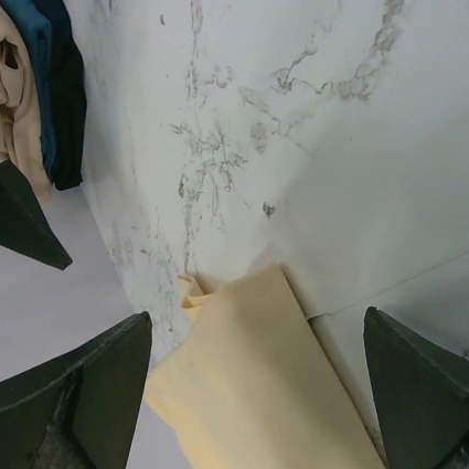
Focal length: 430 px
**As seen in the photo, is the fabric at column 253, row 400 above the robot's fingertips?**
No.

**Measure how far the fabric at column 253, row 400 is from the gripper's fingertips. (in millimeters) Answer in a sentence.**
The distance from the fingertips to the fabric at column 253, row 400 is 61 millimeters.

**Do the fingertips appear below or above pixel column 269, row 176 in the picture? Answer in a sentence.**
The fingertips appear below pixel column 269, row 176 in the picture.

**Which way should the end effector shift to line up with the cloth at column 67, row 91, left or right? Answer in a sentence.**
Compared with the jaws, the cloth at column 67, row 91 is off to the left.

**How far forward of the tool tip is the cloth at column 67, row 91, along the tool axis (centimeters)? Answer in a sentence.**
To be level with the cloth at column 67, row 91, the gripper must still advance 30.0 centimeters.

